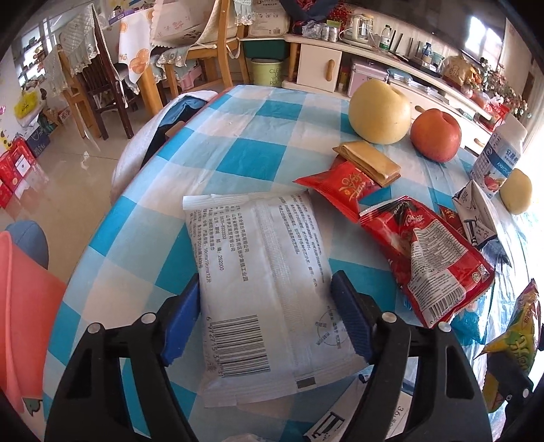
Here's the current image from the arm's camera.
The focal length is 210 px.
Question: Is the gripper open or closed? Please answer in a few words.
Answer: The gripper is open.

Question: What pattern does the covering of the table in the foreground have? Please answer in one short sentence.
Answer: The table covering has a blue and white checked pattern.

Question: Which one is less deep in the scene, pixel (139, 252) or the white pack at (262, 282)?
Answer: The white pack at (262, 282)

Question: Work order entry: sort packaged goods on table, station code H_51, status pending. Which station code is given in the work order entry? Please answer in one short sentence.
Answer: The station code given is H_51.

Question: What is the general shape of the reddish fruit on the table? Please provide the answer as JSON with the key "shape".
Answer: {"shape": "round"}

